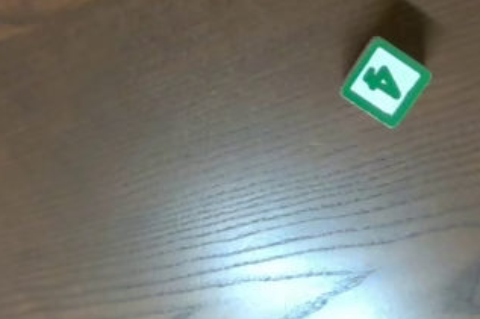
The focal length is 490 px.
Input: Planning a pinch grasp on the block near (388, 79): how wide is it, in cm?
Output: It's about 3.0 cm across.
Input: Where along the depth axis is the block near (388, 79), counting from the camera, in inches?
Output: Depth: 8.4 in.
